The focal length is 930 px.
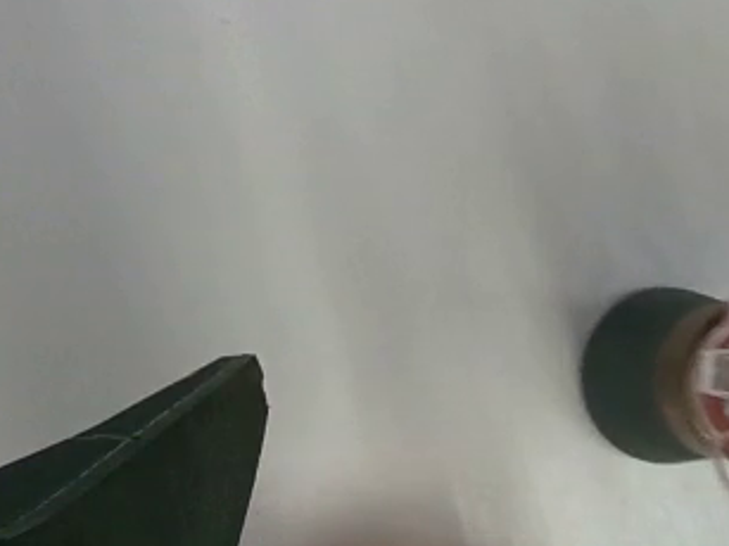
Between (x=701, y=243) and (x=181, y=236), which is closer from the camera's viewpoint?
(x=181, y=236)

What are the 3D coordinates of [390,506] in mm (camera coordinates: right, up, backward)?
(13, -112, -447)

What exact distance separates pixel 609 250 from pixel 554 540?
0.15m

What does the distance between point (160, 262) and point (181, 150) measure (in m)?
0.05

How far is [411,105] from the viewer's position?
462mm

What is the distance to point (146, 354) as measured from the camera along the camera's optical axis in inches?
17.32

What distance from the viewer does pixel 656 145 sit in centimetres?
47.6

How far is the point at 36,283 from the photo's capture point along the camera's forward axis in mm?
437

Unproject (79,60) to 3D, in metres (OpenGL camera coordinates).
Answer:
(-0.127, 0.097, -0.446)

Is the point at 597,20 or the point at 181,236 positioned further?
the point at 597,20

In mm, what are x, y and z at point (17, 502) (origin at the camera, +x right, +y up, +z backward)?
(-33, -22, -95)

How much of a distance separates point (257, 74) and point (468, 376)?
177 millimetres

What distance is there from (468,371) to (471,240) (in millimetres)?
65

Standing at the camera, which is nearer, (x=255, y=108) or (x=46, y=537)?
(x=46, y=537)

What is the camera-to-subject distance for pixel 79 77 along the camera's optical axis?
0.45 m

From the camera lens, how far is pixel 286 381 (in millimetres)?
446

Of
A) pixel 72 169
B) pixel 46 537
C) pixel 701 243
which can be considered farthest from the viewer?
pixel 701 243

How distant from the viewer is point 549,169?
46.8cm

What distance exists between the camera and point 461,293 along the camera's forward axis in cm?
45.8

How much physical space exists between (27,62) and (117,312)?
0.12 meters

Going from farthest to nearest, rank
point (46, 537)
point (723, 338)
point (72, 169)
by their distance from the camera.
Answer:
point (72, 169) → point (723, 338) → point (46, 537)

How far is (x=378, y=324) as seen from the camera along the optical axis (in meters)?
0.45

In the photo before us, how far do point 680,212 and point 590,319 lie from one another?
7.7 cm
